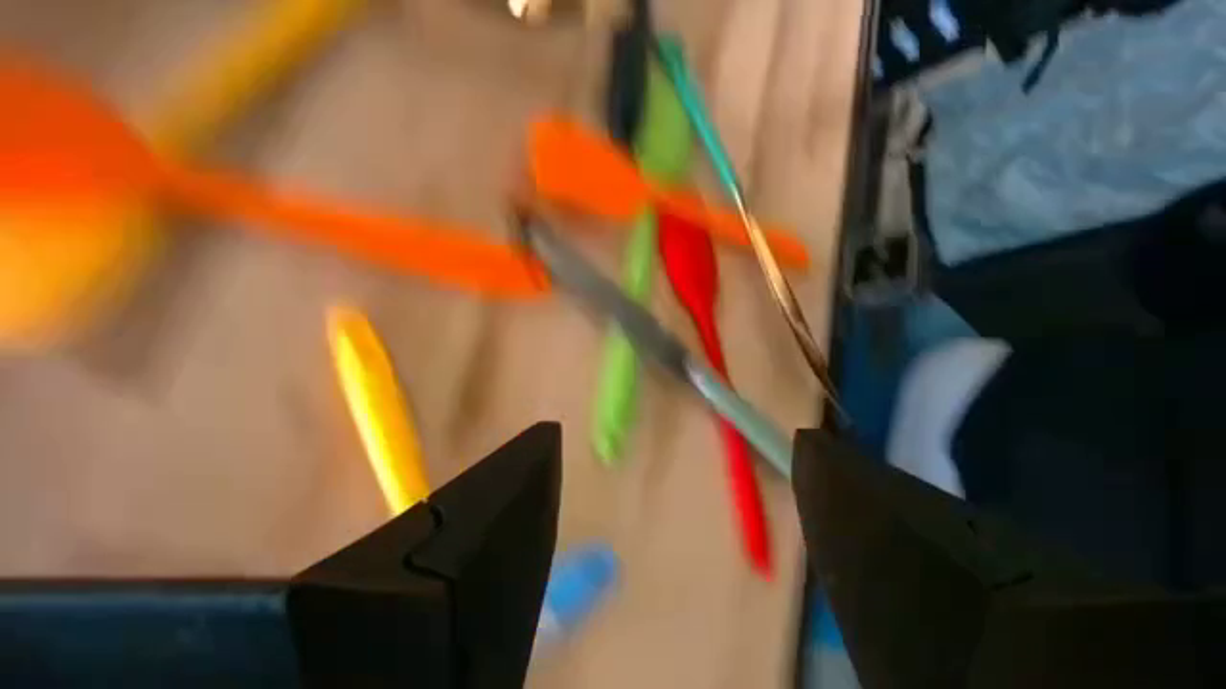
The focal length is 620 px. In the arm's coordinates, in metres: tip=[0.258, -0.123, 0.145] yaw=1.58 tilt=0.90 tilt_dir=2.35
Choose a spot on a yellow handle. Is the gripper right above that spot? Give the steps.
Yellow handle: at (376, 400)
Spot straight below the gripper: (381, 474)
Gap right in the picture ≈ -0.004 m
Gap up in the picture ≈ 0.024 m
Picture right, in the arm's axes = (cos(yaw), sin(yaw)) = (cos(1.58), sin(1.58)) = (-0.009, 1.000)
Picture up, in the arm's axes = (-sin(yaw), cos(yaw)) = (-1.000, -0.009)
Move = gap right × picture right + gap up × picture up = -0.004 × (-0.009, 1.000) + 0.024 × (-1.000, -0.009) = (-0.024, -0.004) m
New position = tip + move = (0.258, -0.123) + (-0.024, -0.004) = (0.234, -0.127) m
Length of the move = √((-0.024)² + (-0.004)²) = 0.024 m
Lined up (within 0.02 m)? 0.024 ≥ 0.02, so no
